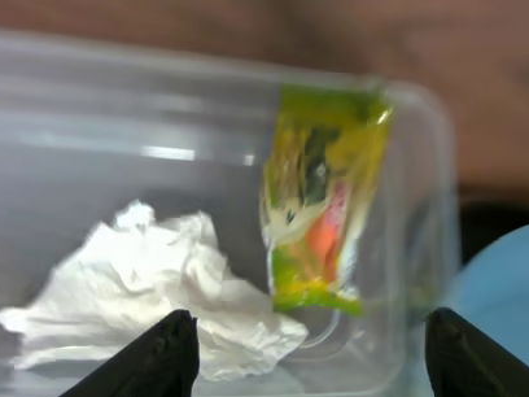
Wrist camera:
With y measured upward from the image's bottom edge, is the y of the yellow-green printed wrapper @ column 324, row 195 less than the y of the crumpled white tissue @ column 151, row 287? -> no
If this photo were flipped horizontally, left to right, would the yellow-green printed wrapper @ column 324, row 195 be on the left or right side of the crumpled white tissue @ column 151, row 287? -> left
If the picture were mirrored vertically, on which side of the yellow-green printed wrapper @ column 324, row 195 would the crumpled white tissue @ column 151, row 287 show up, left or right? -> left
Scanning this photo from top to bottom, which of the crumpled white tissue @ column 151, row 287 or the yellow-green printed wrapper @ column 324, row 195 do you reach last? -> the crumpled white tissue
